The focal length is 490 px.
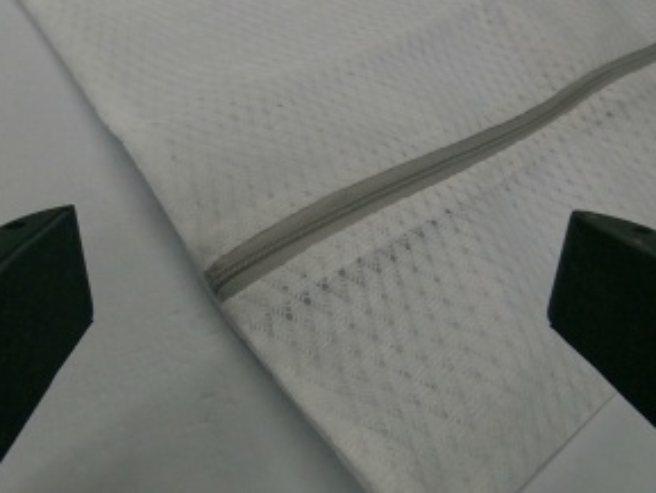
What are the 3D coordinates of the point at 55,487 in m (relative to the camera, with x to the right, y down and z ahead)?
(-0.065, 0.058, 0.112)

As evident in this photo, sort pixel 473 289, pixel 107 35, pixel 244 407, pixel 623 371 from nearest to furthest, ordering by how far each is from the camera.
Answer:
pixel 623 371, pixel 244 407, pixel 473 289, pixel 107 35

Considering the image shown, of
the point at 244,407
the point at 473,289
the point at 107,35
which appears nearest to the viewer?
the point at 244,407

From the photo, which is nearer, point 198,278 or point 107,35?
point 198,278

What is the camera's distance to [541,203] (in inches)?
7.55

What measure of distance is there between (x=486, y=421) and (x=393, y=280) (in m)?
0.049

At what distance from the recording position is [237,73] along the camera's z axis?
0.207 metres

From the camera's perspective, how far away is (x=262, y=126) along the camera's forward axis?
7.55 inches

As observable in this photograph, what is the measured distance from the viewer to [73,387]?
12.6 cm

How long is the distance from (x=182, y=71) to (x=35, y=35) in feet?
0.227

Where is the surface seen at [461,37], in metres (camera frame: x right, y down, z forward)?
(0.065, -0.102, 0.243)

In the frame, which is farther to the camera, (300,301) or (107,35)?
(107,35)

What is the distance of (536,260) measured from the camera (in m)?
0.177

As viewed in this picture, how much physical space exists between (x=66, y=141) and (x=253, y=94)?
75 millimetres

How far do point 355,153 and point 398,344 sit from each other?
77 mm

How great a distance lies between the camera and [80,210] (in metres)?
0.157

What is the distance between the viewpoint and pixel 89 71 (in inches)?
7.64

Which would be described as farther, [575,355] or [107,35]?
[107,35]

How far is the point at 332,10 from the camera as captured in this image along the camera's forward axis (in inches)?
9.58

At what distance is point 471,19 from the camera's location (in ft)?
0.828

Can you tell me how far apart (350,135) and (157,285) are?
0.096 meters

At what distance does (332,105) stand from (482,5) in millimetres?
117

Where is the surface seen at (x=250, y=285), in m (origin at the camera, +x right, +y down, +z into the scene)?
(-0.024, 0.012, 0.152)
